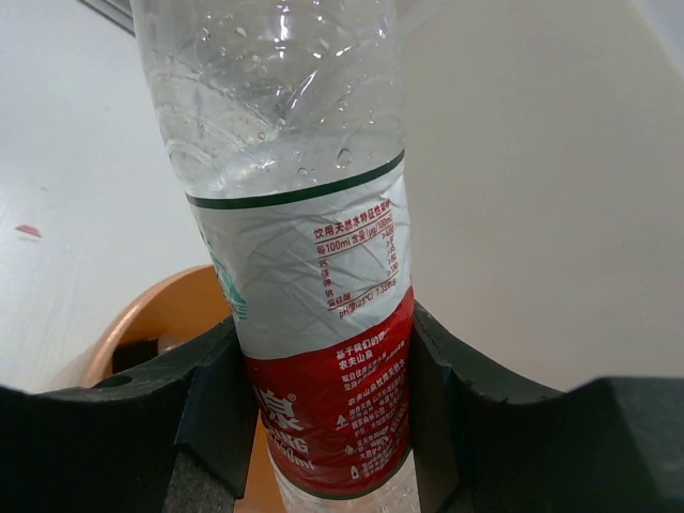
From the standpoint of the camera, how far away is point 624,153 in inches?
15.90

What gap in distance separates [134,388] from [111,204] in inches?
19.89

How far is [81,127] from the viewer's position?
1.661ft

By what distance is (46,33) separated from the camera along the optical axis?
51.7cm

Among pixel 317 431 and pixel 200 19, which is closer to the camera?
pixel 200 19

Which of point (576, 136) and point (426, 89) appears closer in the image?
point (576, 136)

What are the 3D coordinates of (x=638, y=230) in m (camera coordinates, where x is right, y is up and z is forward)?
(0.261, 0.021, 0.377)

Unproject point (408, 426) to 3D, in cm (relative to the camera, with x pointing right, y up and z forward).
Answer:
(1.6, -5.0, 12.0)

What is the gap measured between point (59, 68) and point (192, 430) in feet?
1.994

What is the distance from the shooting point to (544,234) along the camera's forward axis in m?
0.431

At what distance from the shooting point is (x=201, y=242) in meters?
0.573

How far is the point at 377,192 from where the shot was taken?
93 millimetres

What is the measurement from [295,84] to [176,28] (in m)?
0.026

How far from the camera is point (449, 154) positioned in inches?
21.91

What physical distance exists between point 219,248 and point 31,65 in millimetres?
567

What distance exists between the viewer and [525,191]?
0.461 metres

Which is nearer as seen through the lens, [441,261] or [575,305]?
[575,305]
